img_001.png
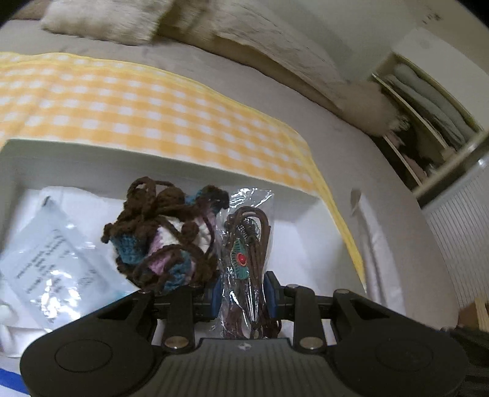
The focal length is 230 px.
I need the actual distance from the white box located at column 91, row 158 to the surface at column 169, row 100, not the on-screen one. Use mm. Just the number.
211
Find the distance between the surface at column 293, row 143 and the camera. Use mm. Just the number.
451
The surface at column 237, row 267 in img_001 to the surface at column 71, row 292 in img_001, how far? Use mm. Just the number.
109
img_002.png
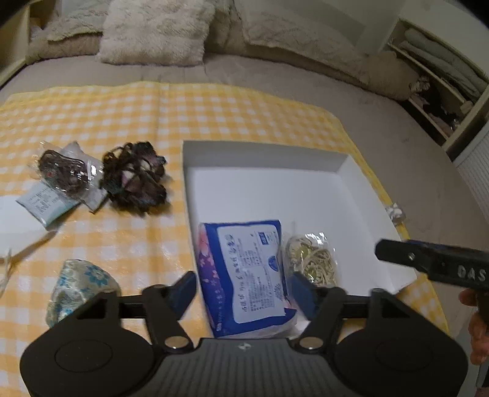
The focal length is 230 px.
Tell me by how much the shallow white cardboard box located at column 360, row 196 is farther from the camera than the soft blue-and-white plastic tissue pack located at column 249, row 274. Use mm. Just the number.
191
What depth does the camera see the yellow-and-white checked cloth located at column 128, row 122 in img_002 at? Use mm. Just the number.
368
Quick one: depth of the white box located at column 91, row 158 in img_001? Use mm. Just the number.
135
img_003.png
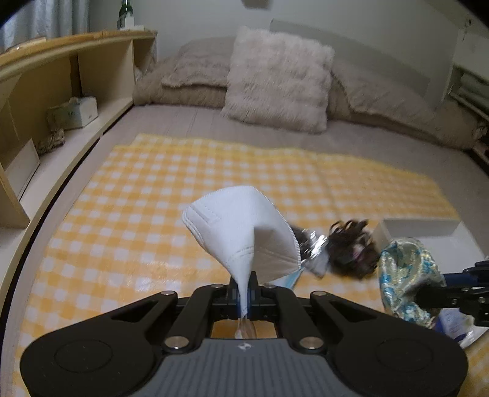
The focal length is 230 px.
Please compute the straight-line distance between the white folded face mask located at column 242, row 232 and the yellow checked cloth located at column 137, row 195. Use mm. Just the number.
332
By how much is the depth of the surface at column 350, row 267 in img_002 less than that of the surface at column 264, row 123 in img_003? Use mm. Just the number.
376
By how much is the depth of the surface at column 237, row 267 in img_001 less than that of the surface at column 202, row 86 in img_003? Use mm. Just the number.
562
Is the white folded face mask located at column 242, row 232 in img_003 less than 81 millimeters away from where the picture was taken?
no
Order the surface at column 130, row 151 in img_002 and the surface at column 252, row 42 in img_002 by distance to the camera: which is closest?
surface at column 130, row 151 in img_002
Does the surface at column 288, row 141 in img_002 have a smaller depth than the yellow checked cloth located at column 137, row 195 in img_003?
no
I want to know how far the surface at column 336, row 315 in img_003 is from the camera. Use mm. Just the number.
74
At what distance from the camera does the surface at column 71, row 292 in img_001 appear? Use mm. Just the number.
102
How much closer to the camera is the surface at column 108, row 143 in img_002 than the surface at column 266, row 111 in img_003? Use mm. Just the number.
340
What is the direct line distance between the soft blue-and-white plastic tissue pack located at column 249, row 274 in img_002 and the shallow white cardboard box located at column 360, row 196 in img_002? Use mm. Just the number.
304
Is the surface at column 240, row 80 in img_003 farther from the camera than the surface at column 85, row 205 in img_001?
yes
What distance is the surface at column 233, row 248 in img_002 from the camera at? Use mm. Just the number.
214
